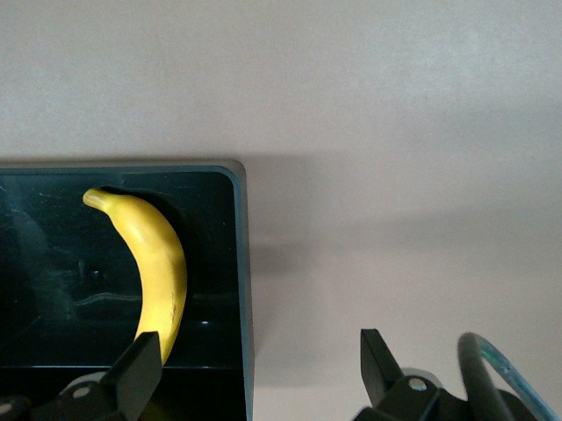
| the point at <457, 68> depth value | 27 cm. |
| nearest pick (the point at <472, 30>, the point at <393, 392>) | The point at <393, 392>. |
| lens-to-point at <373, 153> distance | 29 cm. |
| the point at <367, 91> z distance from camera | 28 cm. |
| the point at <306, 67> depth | 27 cm. |
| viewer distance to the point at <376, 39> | 27 cm. |
